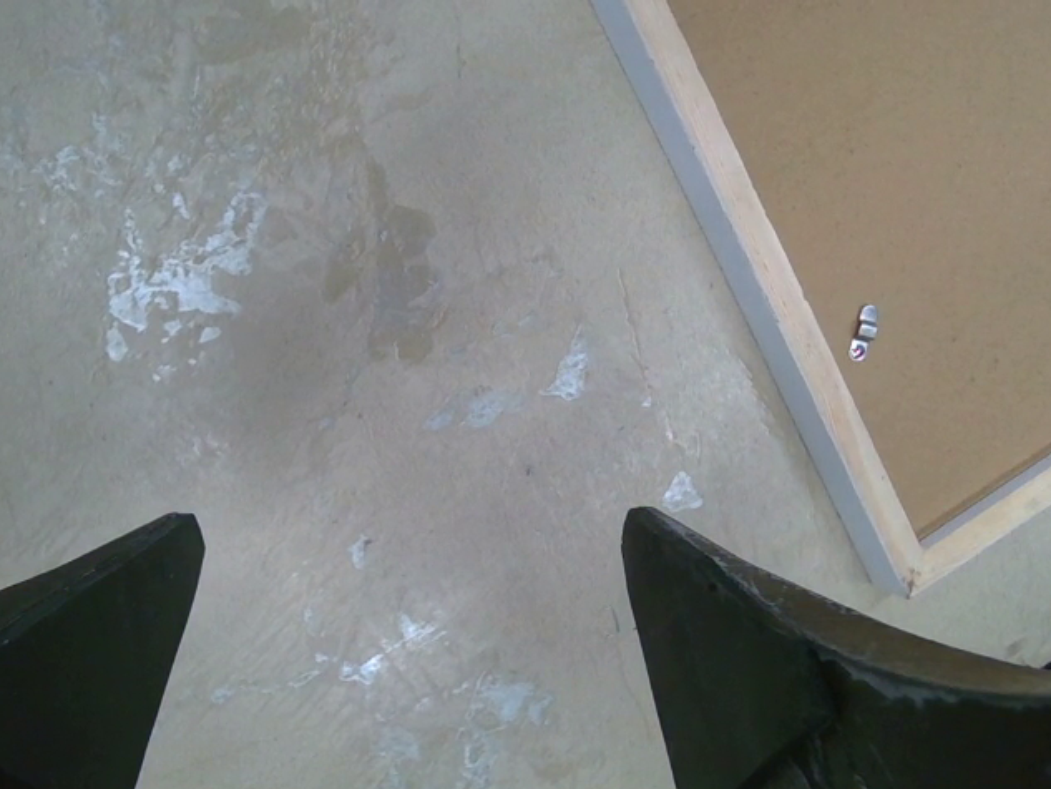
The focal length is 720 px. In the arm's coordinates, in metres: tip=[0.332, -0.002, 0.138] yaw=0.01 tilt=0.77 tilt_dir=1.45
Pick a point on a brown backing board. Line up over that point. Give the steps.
Brown backing board: pixel (933, 120)
Going straight down, the gripper lands at: (386, 447)
Gap right in the picture ≈ 0.226 m
Gap up in the picture ≈ 0.133 m
Picture right, in the arm's axes = (cos(yaw), sin(yaw)) = (cos(0.01), sin(0.01)) = (1.000, 0.010)
Picture up, in the arm's axes = (-sin(yaw), cos(yaw)) = (-0.010, 1.000)
Move = gap right × picture right + gap up × picture up = 0.226 × (1.000, 0.010) + 0.133 × (-0.010, 1.000) = (0.225, 0.135) m
Goal = tip + move = (0.332, -0.002) + (0.225, 0.135) = (0.557, 0.133) m
Length of the move = √(0.225² + 0.135²) = 0.262 m
Already lined up (within 0.02 m)? 0.262 ≥ 0.02, so no
